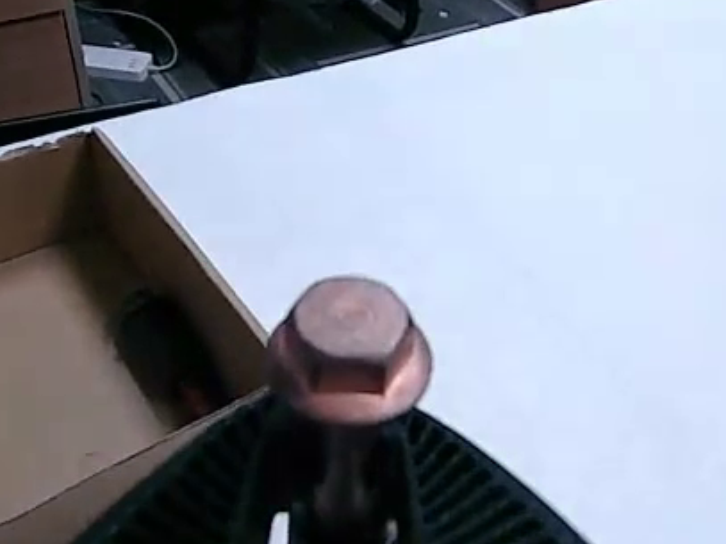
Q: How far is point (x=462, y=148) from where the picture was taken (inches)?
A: About 16.2 in.
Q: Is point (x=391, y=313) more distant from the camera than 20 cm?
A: Nope.
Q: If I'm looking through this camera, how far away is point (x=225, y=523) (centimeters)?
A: About 9.7 cm.
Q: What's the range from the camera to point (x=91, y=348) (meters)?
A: About 0.300 m.
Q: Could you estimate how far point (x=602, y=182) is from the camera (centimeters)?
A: About 40.3 cm.
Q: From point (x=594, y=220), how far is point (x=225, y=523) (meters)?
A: About 0.317 m.
